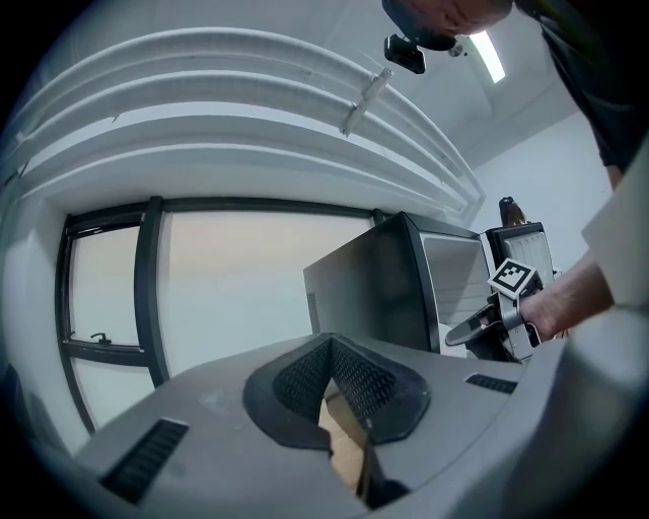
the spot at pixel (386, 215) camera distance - 1.40 m
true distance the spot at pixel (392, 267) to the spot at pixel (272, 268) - 0.82 m
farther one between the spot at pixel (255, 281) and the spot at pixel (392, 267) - The spot at pixel (255, 281)
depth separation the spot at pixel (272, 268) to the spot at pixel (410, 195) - 0.36 m
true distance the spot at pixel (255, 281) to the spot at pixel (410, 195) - 1.43 m
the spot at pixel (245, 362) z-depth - 0.07 m
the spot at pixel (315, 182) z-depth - 0.88 m
